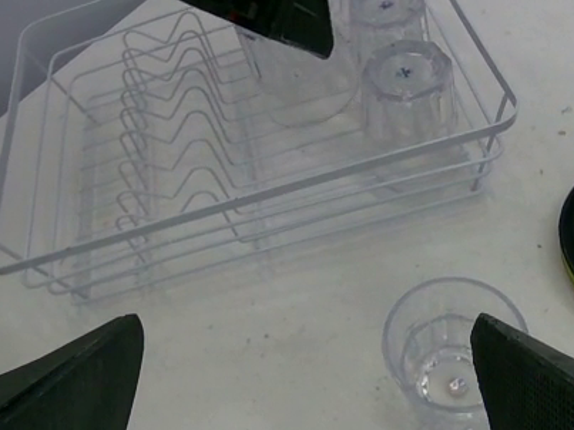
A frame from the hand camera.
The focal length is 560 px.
To approach the upright cup from its side facing toward the gripper, should you come in from the right or left, in the camera's view?
Left

Which way, left or right, should you tell someone standing in front of the camera and facing it to turn so the upright cup is straight ahead?
Left

